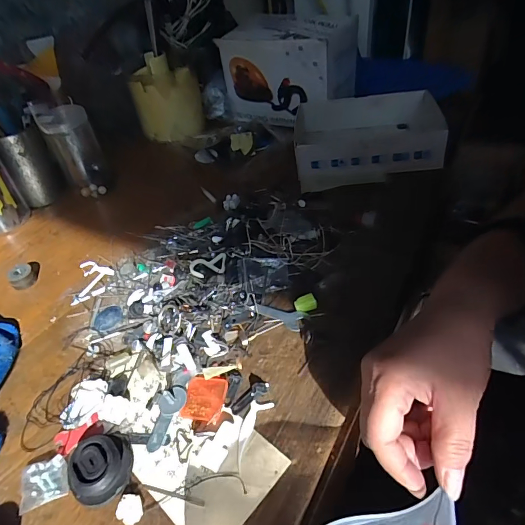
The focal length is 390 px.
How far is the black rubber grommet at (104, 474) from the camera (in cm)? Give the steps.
Endpoints: (99, 433), (99, 505)
Real span: about 5.4 cm
Span in pixels = 505 - 433 = 72 px
Depth = focal length * real span / span in pixels = 390 * 5.4 / 72 = 29.2 cm
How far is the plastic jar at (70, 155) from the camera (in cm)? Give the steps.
Endpoints: (55, 106), (99, 195)
Real span: about 14.7 cm
Span in pixels = sqrt((99 - 55)^2 + (195 - 106)^2) = 99 px
Depth = focal length * real span / span in pixels = 390 * 14.7 / 99 = 57.9 cm
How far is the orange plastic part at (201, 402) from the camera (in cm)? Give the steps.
Endpoints: (218, 376), (204, 423)
Real span: about 4.1 cm
Span in pixels = sqrt((218 - 204)^2 + (423 - 376)^2) = 49 px
Depth = focal length * real span / span in pixels = 390 * 4.1 / 49 = 32.6 cm
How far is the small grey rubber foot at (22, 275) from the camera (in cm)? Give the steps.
Endpoints: (7, 275), (38, 275)
Real span: about 3.7 cm
Span in pixels = 38 - 7 = 31 px
Depth = focal length * real span / span in pixels = 390 * 3.7 / 31 = 46.5 cm
